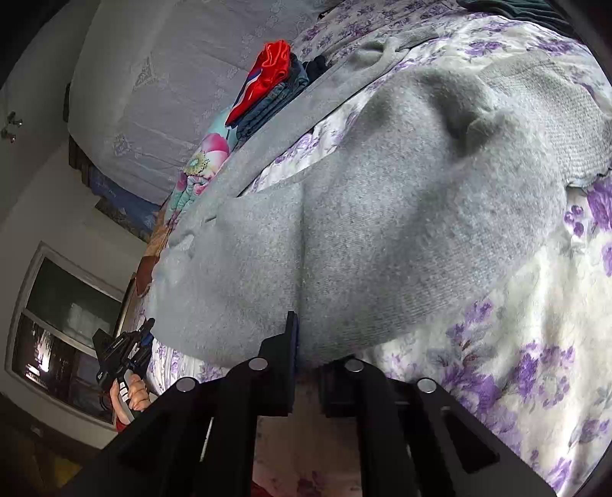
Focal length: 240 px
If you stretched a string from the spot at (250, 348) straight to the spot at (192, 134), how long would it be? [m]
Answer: 1.134 m
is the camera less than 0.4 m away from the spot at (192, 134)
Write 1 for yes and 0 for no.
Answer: 0
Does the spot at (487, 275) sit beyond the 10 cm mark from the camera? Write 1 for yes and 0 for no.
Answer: 0
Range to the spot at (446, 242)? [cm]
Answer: 7.3 cm
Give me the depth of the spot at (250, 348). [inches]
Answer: 5.8 in
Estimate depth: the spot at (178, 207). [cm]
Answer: 77.6 cm
